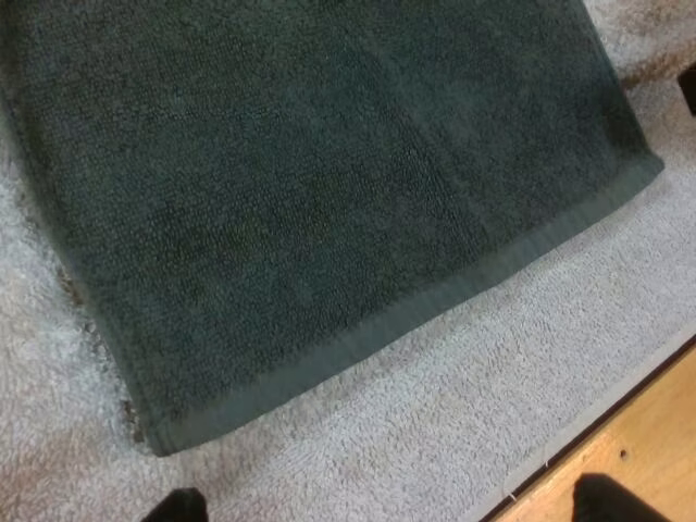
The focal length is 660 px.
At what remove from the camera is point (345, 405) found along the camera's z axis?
229 millimetres

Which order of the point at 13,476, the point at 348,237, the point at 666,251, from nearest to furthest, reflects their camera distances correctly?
the point at 13,476 < the point at 348,237 < the point at 666,251

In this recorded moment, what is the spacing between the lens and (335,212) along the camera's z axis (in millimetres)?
242

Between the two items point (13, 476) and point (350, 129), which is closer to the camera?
point (13, 476)

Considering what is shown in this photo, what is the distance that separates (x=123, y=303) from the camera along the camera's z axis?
20.4cm

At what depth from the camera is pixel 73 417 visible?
0.634 ft

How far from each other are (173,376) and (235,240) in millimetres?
49

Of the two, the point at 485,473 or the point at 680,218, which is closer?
the point at 485,473

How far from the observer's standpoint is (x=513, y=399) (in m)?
0.259

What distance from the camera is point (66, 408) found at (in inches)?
7.60

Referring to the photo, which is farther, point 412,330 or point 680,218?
point 680,218

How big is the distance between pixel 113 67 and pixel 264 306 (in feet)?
0.301

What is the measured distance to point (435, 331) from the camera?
0.252 metres

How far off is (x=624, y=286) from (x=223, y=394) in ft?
0.608

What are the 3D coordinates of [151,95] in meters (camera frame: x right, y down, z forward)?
(-0.070, -0.059, 0.221)

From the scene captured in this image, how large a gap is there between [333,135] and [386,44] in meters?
0.049

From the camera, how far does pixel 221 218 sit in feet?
0.731

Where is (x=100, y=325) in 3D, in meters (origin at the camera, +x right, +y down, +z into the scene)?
(-0.079, 0.016, 0.201)

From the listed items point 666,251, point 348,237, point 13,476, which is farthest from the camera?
point 666,251

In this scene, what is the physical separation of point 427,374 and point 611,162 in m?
0.143

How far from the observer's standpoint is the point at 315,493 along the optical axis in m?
0.218

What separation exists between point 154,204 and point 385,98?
101 millimetres

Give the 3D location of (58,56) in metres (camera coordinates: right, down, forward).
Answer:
(-0.096, -0.068, 0.211)
